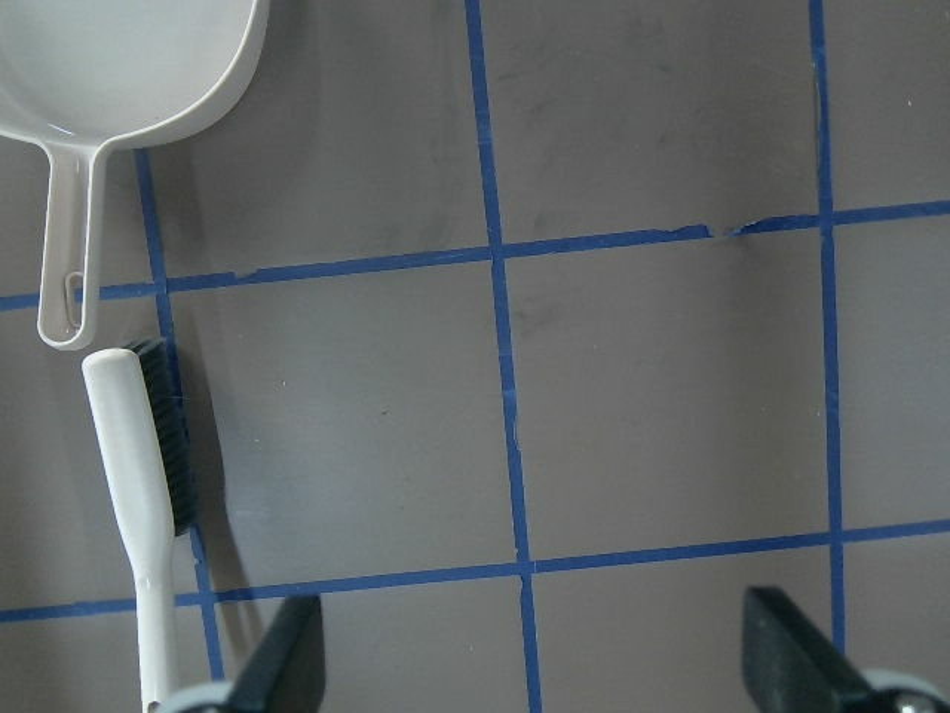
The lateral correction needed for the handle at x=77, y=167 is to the left.
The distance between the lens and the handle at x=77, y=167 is 0.44 m.
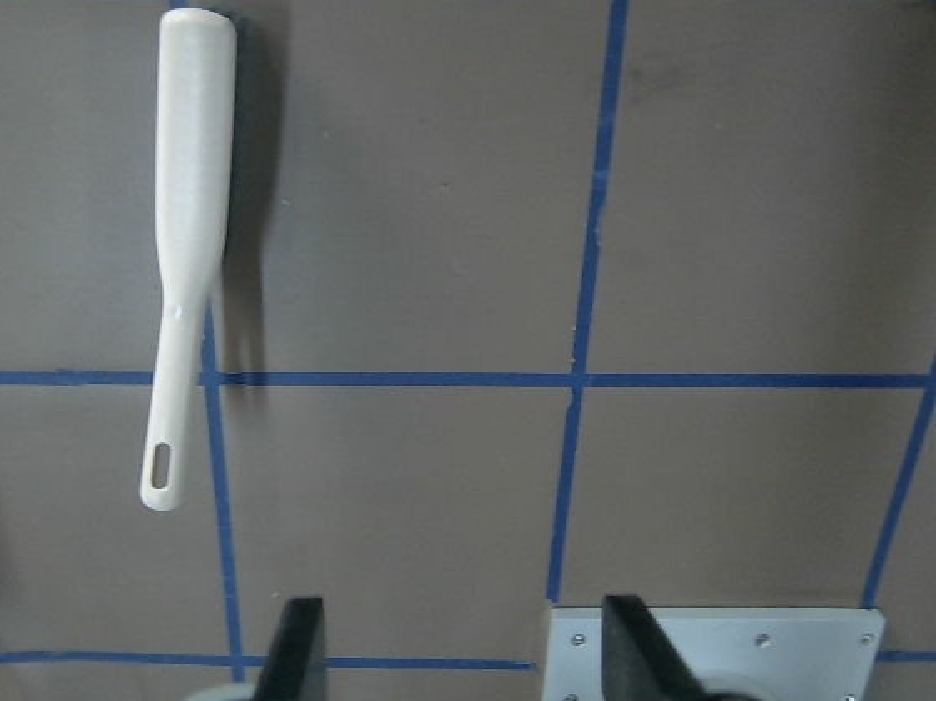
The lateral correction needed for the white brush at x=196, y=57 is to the left.
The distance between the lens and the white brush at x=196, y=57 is 0.39 m.
